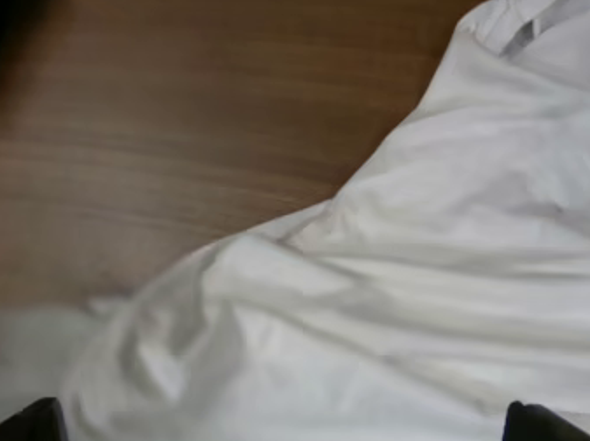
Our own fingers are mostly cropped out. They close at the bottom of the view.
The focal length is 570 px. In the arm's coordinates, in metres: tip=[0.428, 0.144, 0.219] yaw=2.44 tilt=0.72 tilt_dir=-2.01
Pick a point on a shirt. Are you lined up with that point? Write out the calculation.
Shirt: pixel (566, 240)
Going straight down, the gripper lands at: (391, 392)
Error right in the image ≈ 0.092 m
Error up in the image ≈ 0.075 m
Image right, in the arm's axes = (cos(yaw), sin(yaw)) = (cos(2.44), sin(2.44)) = (-0.764, 0.645)
Image up, in the arm's axes = (-sin(yaw), cos(yaw)) = (-0.645, -0.764)
Move = error right × image right + error up × image up = 0.092 × (-0.764, 0.645) + 0.075 × (-0.645, -0.764) = (-0.119, 0.002) m
New position = tip + move = (0.428, 0.144) + (-0.119, 0.002) = (0.309, 0.146) m
Distance to move = √((-0.119)² + 0.002²) = 0.119 m
Lined up (within 0.02 m)? 0.119 ≥ 0.02, so no
